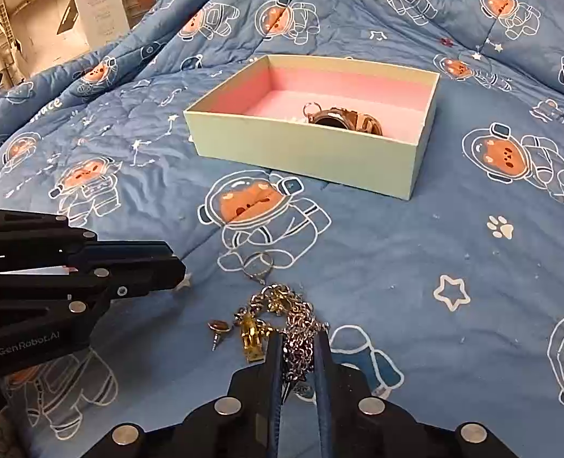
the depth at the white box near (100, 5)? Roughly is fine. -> Estimated at 60 centimetres.
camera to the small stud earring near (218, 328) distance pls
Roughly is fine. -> Roughly 17 centimetres.
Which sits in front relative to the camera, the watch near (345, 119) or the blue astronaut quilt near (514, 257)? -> The blue astronaut quilt is the nearer one.
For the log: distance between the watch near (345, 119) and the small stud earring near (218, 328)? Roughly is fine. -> About 18 centimetres apart.
